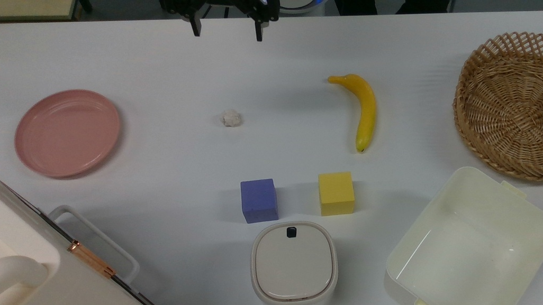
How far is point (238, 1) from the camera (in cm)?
59.8
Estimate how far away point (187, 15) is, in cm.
62.9
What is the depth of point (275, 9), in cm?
61.5
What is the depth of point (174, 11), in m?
0.623
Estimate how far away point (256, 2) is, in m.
0.631
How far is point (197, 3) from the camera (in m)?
0.605
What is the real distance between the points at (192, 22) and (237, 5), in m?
0.081
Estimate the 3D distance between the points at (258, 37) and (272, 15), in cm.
5.2
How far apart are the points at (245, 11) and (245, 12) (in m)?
0.002
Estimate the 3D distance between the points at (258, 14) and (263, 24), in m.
0.024
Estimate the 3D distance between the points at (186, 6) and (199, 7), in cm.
3.0
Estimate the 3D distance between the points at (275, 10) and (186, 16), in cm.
12.2
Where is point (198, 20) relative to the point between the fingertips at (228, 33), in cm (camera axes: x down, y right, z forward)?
-1.3, -4.0, -1.2
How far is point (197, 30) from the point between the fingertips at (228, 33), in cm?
4.4
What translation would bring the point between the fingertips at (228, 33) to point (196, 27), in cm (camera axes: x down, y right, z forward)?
-0.1, -4.1, -2.0
